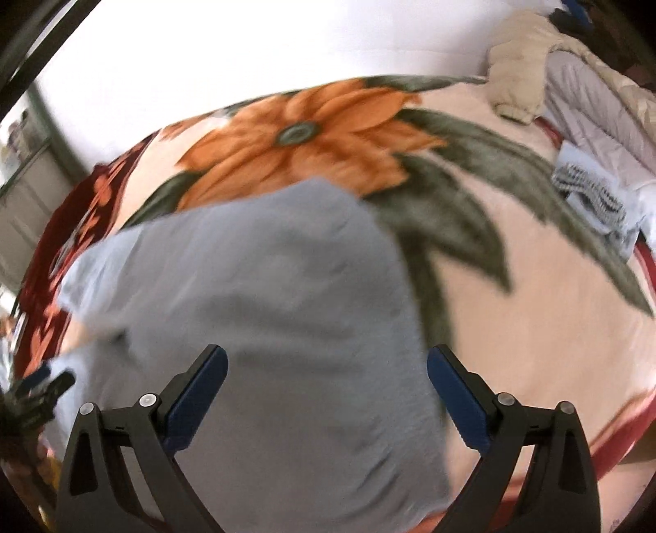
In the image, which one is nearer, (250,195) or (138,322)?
(138,322)

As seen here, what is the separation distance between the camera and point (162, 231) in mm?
301

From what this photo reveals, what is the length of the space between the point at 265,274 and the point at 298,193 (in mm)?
91

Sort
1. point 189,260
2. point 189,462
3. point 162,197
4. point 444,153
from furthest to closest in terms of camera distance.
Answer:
point 162,197, point 444,153, point 189,260, point 189,462

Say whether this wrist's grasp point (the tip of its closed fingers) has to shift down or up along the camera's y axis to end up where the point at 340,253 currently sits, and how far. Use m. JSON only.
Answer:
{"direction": "up", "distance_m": 0.053}

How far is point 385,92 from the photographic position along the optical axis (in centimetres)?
40.0

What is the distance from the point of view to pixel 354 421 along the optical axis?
0.457ft

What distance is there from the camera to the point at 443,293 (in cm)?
17.9

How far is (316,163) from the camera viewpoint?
1.107 feet

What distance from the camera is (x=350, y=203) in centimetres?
21.3

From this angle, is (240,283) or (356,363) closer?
(356,363)

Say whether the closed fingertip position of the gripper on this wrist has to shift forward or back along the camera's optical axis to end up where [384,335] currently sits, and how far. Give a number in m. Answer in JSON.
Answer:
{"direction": "forward", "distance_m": 0.034}

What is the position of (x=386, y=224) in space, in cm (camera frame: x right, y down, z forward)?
(5.4, -4.7, 22.9)

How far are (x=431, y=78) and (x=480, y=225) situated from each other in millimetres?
454

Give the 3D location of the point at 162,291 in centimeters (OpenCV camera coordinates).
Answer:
(-17.8, 1.8, 23.0)

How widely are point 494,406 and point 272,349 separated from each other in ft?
0.48

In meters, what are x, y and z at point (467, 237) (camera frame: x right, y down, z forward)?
(0.124, -0.034, 0.201)

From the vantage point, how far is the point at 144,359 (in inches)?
7.20

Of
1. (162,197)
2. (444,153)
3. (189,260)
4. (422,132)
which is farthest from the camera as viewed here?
(162,197)

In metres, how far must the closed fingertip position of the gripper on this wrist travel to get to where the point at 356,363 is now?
0.04

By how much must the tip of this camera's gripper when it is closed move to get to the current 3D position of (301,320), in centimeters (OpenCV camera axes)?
(-2.0, -0.4, 5.1)

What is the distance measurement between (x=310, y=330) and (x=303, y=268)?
2.01 inches

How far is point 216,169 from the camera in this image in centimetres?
39.8

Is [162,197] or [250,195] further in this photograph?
[162,197]

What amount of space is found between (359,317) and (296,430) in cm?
8.9

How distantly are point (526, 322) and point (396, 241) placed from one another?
0.439ft

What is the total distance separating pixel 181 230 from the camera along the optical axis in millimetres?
289
